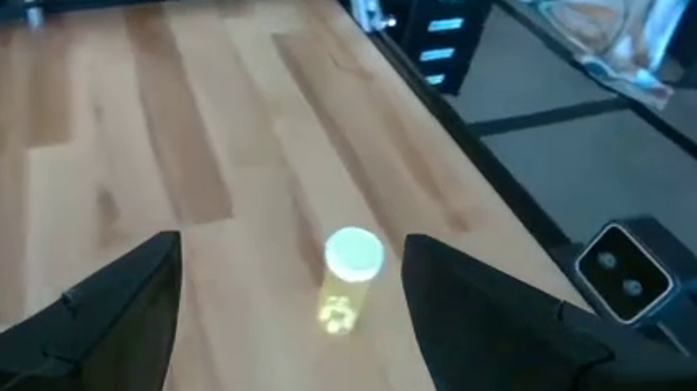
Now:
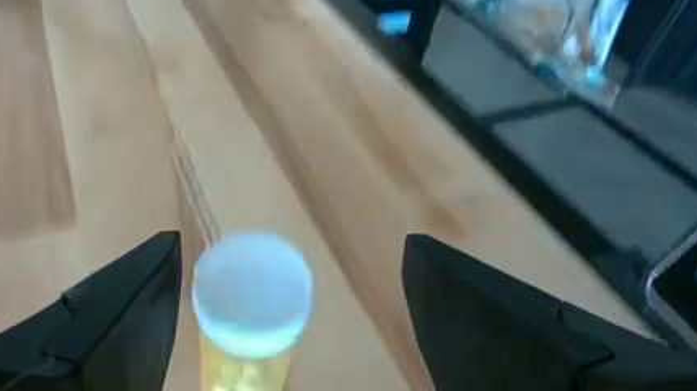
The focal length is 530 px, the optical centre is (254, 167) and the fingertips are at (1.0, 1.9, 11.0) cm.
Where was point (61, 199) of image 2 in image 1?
[223, 200]
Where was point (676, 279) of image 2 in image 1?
[589, 260]
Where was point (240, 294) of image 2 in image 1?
[350, 255]
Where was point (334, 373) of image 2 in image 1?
[388, 305]
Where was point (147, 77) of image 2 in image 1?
[262, 117]
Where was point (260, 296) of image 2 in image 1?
[359, 256]
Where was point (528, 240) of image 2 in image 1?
[513, 237]
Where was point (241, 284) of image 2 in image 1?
[351, 251]
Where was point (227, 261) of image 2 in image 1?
[344, 240]
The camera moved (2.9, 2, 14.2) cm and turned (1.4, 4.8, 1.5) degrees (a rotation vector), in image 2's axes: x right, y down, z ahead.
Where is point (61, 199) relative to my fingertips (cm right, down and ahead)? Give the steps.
Match in image 1: (223, 200)
Lens distortion: small
With the camera's turn undone = (223, 200) rotated by (-1.4, -4.8, -1.5) degrees = (179, 215)
Disparity in x = 179 - 61 = 118 px
Pixels from centre = 179 - 254 = -75 px
Depth = (focal length · move right - pixels from centre · move ahead) / disparity = (530 · 2.9 - (-75) · 14.2) / 118 = (1537 - (-1065)) / 118 = 2602 / 118 = 22.1 cm
Right of the camera = (x - centre x) · depth / focal length = (61 - 254) · 22.1 / 530 = -8.0 cm
Down from the camera = (y - centre y) · depth / focal length = (199 - 167) · 22.1 / 530 = 1.3 cm
Offset = (right, down, depth) - fingertips = (-8.0, 1.3, 22.1) - (1.0, 1.9, 11.0) = (-9.0, -0.6, 11.1) cm
Between the fingers? no
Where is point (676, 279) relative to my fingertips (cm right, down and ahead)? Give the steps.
Match in image 1: (589, 260)
Lens distortion: small
With the camera's turn undone = (589, 260) rotated by (-1.4, -4.8, -1.5) degrees = (533, 261)
Disparity in x = 533 - 676 = -143 px
Pixels from centre = 533 - 254 = 279 px
Depth = (focal length · move right - pixels from centre · move ahead) / disparity = (530 · 2.9 - 279 · 14.2) / (-143) = (1537 - 3961.8) / (-143) = -2424.8 / (-143) = 17.0 cm
Right of the camera ≈ 13.8 cm
Down from the camera ≈ 3.6 cm
Offset = (right, down, depth) - fingertips = (13.8, 3.6, 17.0) - (1.0, 1.9, 11.0) = (12.8, 1.7, 6.0) cm
Between the fingers? no
